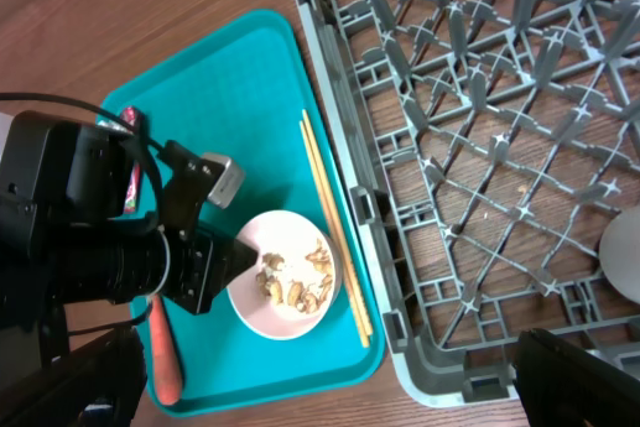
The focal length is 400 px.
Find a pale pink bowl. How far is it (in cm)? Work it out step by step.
Pixel: (279, 233)
Edge pixels: (239, 233), (322, 317)
Size in pixels = sqrt((322 - 239)^2 + (317 - 233)^2) = 118 px
Physical size ≈ 12.0 cm
Depth = focal length * physical size / size in pixels = 400 * 12.0 / 118 = 40.7 cm
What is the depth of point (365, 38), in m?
0.41
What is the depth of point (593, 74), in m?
0.33
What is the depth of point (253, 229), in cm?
41.1
